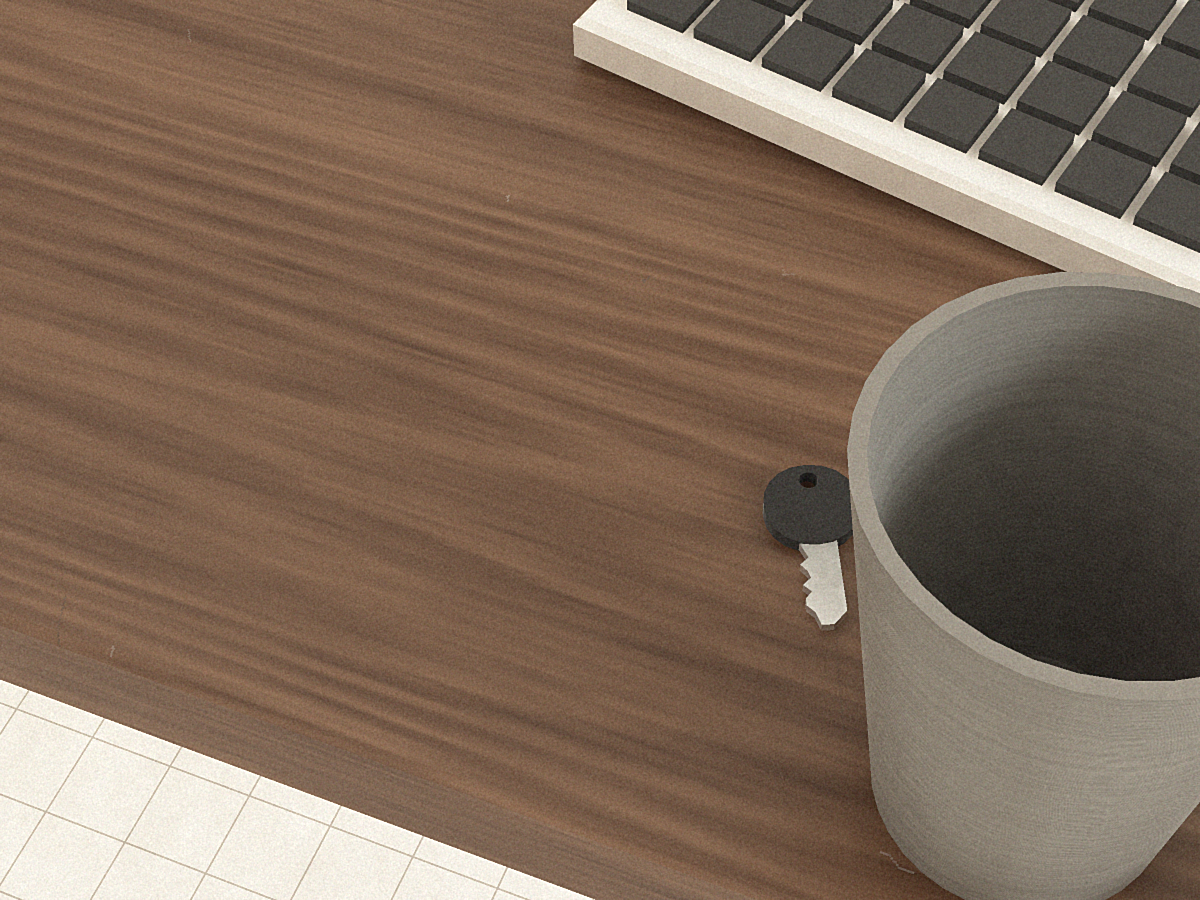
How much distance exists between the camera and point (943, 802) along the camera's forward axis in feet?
1.108

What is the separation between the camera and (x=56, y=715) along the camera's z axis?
1.351m

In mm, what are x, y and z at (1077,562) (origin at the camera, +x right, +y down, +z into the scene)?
(88, 21, 373)

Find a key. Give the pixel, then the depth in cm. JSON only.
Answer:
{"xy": [813, 533], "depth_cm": 41.3}

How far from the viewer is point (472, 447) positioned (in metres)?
0.432

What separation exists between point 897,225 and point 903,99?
0.029 m

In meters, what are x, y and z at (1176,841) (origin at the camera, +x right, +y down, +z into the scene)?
(0.106, 0.072, 0.374)

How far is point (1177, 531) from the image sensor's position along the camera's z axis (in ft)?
1.163

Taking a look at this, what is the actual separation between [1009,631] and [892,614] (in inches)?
3.69

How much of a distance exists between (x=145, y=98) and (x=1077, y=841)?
0.964ft

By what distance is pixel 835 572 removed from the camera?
16.05 inches

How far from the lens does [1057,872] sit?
1.132ft

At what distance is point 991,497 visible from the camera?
361 millimetres

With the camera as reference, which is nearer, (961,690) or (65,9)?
(961,690)

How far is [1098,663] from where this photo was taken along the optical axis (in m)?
0.387

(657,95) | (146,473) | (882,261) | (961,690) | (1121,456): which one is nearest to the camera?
(961,690)

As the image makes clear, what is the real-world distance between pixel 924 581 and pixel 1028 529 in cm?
2.1

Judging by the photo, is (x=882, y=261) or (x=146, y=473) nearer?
(x=146, y=473)
